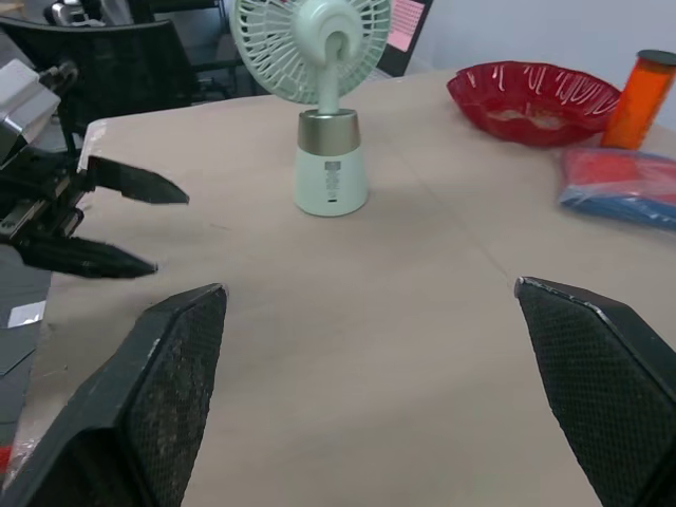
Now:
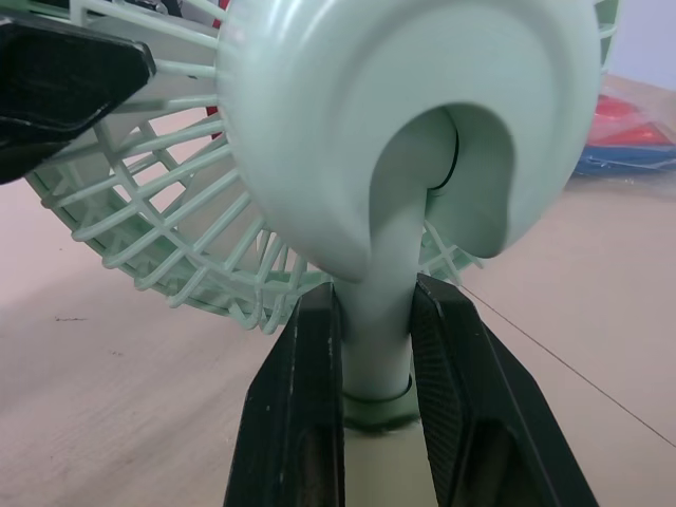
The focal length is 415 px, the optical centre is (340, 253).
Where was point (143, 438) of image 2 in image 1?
[257, 302]
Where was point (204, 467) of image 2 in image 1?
[295, 329]
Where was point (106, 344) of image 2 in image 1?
[238, 241]
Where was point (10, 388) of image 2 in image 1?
[173, 251]
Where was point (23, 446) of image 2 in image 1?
[181, 286]
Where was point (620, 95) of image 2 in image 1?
out of view
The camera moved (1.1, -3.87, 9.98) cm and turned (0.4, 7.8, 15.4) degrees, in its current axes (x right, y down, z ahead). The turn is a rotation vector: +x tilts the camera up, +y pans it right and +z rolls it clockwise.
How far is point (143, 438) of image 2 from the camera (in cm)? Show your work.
Match in image 1: (257, 302)
Lens distortion: small
Corrected for the turn = (257, 302) rotated by (-0.4, -7.8, -15.4) degrees = (214, 335)
Shift in y = 335 − 438 = -103 px
Pixels from centre = 335 − 253 = 82 px
Depth = (focal length × move down − pixels from centre × move ahead) / shift = (415 × (-3.87) − 82 × 9.98) / (-103) = (-1606.05 − 818.36) / (-103) = -2424.41 / (-103) = 23.5 cm
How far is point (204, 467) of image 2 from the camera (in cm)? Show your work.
Match in image 1: (295, 329)
Lens distortion: small
Corrected for the turn = (295, 329) rotated by (-0.4, -7.8, -15.4) degrees = (260, 351)
Shift in y = 351 − 467 = -116 px
Pixels from centre = 351 − 253 = 98 px
Depth = (focal length × move down − pixels from centre × move ahead) / shift = (415 × (-3.87) − 98 × 9.98) / (-116) = (-1606.05 − 978.04) / (-116) = -2584.09 / (-116) = 22.3 cm
